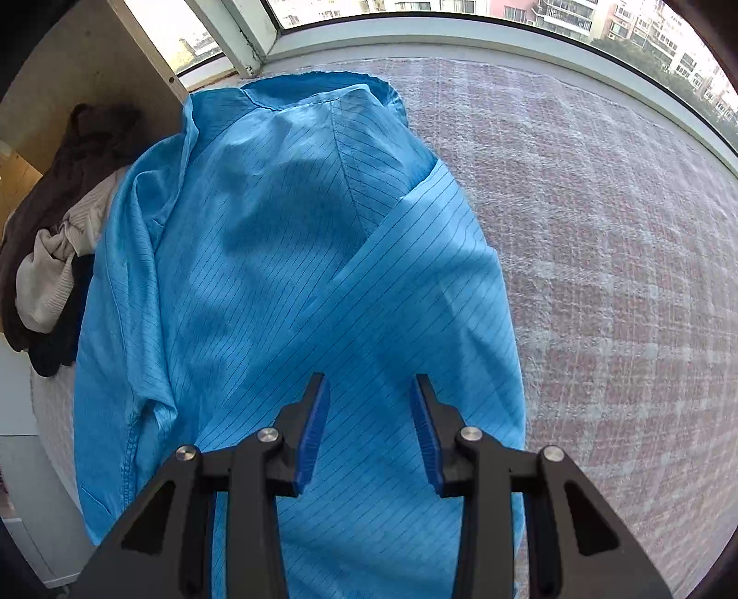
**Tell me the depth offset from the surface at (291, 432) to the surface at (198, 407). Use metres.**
around 0.057 meters

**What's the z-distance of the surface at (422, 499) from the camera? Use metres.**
around 0.107 meters

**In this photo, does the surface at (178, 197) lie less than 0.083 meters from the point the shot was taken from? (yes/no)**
no

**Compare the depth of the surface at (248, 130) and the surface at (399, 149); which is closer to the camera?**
the surface at (399, 149)

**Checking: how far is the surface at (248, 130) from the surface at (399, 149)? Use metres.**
around 0.110 meters

